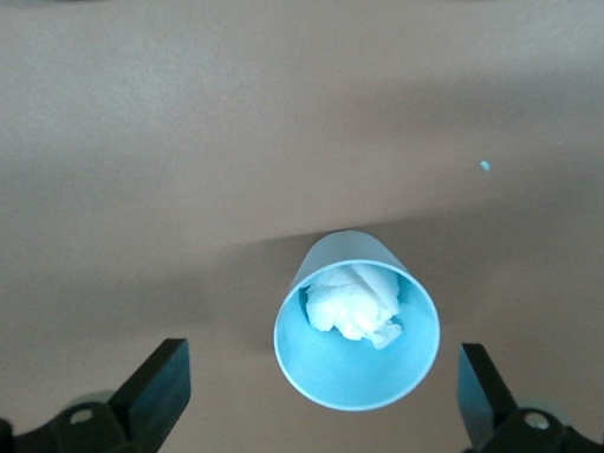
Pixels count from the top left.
fingertip distance (the cup)	0.10 metres
